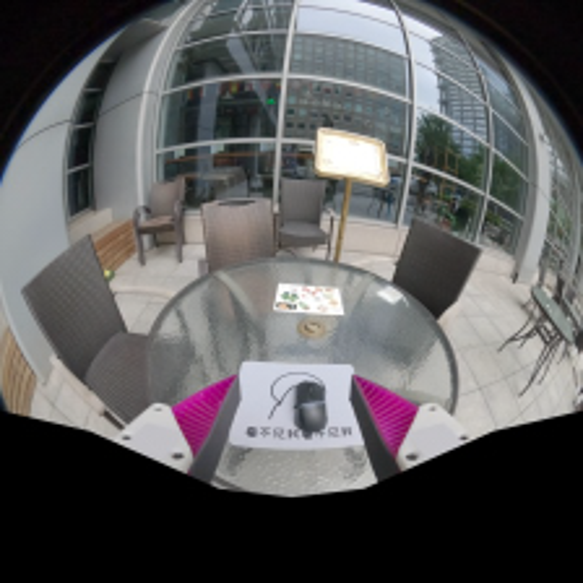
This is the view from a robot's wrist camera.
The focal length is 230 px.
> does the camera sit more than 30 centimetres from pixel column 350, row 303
Yes.
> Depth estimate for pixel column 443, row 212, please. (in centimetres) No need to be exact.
Roughly 280 centimetres.
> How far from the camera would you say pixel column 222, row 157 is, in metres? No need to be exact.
Roughly 2.62 metres.
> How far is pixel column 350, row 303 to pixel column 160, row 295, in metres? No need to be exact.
Roughly 0.77 metres.
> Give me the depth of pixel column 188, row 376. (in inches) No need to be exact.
Roughly 18 inches.
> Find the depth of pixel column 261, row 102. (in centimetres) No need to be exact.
Roughly 213 centimetres.
